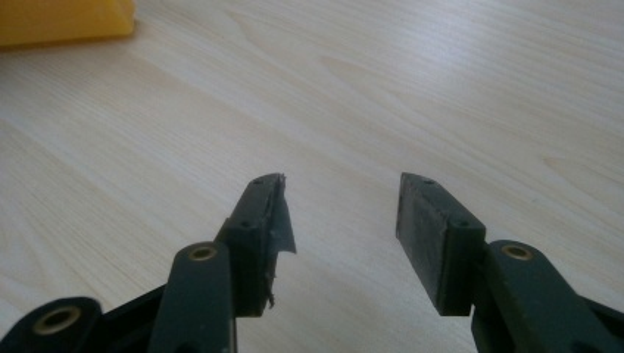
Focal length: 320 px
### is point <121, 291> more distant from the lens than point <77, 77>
Nope.

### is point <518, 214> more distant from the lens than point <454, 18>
Nope.

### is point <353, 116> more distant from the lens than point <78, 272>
Yep.

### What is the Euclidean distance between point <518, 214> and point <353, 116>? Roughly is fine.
10 cm.

